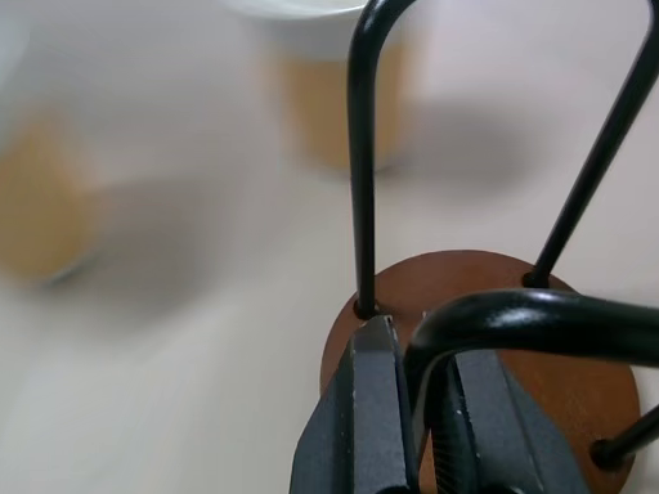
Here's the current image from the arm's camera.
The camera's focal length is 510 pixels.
Relative to the camera, the spot at column 443, row 450 sits at a depth of 2.9 in.
Relative to the camera, the spot at column 335, row 391 sits at a depth of 2.9 in.
Relative to the camera, the spot at column 639, row 391 sits at a depth of 6.4 in.
Relative to the camera, the spot at column 485, row 431 sits at a depth of 2.5 in.
Relative to the camera, the spot at column 494, row 274 sits at a depth of 7.1 in.
Relative to the camera, the spot at column 460, row 362 sits at a depth of 2.9 in.
Along the camera's viewing axis, the spot at column 89, row 277 is 8.9 in out.
